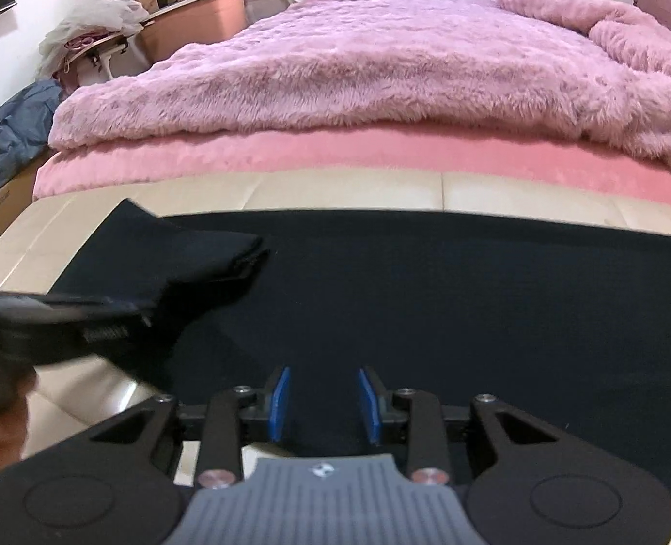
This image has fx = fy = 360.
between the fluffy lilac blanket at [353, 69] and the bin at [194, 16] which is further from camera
The bin

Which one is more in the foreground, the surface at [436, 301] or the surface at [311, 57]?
The surface at [436, 301]

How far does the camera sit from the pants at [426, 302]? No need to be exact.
237 mm

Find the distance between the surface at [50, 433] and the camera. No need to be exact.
209 mm

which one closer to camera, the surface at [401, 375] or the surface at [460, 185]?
The surface at [401, 375]

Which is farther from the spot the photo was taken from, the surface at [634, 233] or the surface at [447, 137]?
The surface at [447, 137]

